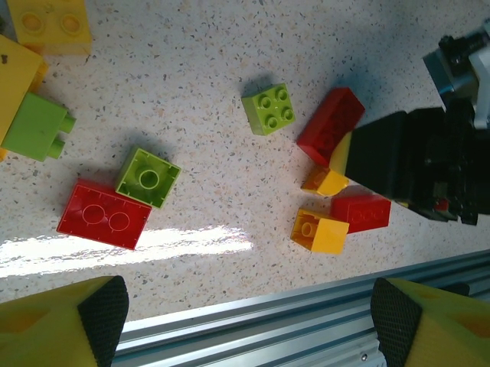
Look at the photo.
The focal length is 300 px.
> Consider two statements: the green lego @ [269, 112] is to the right of the red lego @ [99, 214], and the green lego @ [269, 112] is to the left of the red lego @ [99, 214]. Which statement holds, the first claim or the second claim?
The first claim.
> Which direction, right or left from the camera's perspective, does the green lego @ [269, 112] travel if someone pushes it directly away from the green brick @ [40, 118]?
Right.
> Which side of centre, right or left, is the only one the red lego @ [99, 214] is present in?
Left.
> Would tapping the green brick @ [40, 118] from the left move it closer to the middle of the image?
Yes.
